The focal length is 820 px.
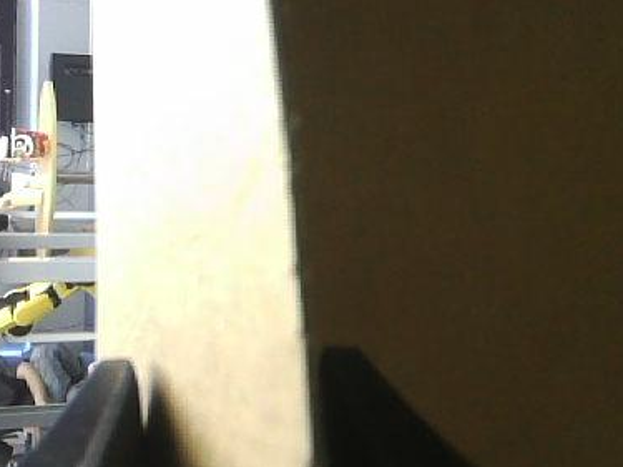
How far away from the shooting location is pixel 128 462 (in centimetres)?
9.8

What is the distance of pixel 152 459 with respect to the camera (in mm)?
123

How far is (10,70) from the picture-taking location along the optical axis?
6669mm

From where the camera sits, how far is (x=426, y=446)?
0.299ft

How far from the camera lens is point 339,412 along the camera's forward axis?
0.102m

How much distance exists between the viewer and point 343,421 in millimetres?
101

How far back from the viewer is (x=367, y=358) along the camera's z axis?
0.124 metres

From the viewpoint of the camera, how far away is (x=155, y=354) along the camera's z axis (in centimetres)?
12.7
